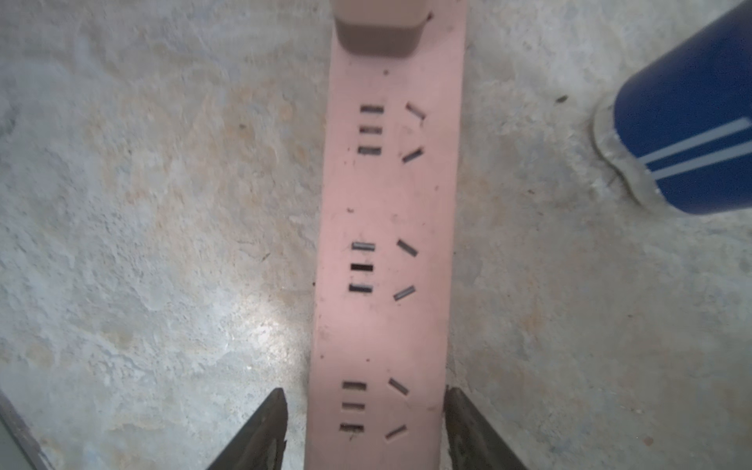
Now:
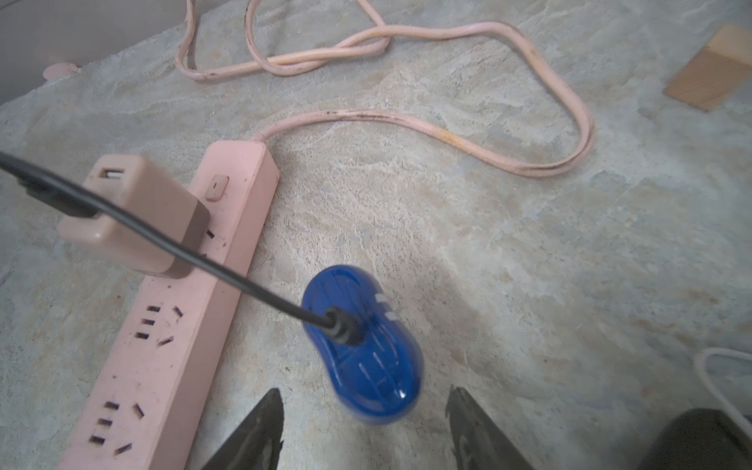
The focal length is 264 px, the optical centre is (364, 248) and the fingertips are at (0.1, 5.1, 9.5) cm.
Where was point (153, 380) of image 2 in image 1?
[416, 210]
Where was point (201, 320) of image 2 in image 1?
[458, 121]
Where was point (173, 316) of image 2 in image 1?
[412, 117]
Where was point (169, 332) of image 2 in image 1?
[415, 142]
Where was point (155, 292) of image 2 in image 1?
[365, 84]
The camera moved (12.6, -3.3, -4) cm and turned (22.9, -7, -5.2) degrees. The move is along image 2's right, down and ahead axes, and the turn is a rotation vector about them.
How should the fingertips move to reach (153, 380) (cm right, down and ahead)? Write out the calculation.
Match in image 1: (416, 210)
Lens distortion: small
Corrected for the turn = (416, 210) rotated by (-22.9, 7, 5.2) degrees = (451, 325)
Parallax in x = 451 - 153 = 298 px
Pixels from centre = 451 - 364 = 87 px
Depth = (focal length * move right - pixels from centre * move ahead) / parallax = (264 * 12.6 - 87 * (-4)) / 298 = (3326.4 - (-348)) / 298 = 3674.4 / 298 = 12.3 cm
Right of the camera: about -9.8 cm
Down from the camera: about 5.7 cm
From the fingertips = (right, down, depth) - fingertips = (-9.8, 5.7, 12.3) - (0.1, 5.1, 9.5) = (-9.9, 0.6, 2.8) cm
If I closed now, would that point be between the fingertips? no
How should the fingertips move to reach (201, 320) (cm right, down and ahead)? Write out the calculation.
Match in image 1: (458, 121)
Lens distortion: small
Corrected for the turn = (458, 121) rotated by (-22.9, 7, 5.2) degrees = (491, 242)
Parallax in x = 491 - 201 = 290 px
Pixels from centre = 491 - 364 = 127 px
Depth = (focal length * move right - pixels from centre * move ahead) / parallax = (264 * 12.6 - 127 * (-4)) / 290 = (3326.4 - (-508)) / 290 = 3834.4 / 290 = 13.2 cm
Right of the camera: about -8.1 cm
Down from the camera: about 3.3 cm
From the fingertips = (right, down, depth) - fingertips = (-8.1, 3.3, 13.2) - (0.1, 5.1, 9.5) = (-8.2, -1.8, 3.7) cm
If I closed now, would that point be between the fingertips? no
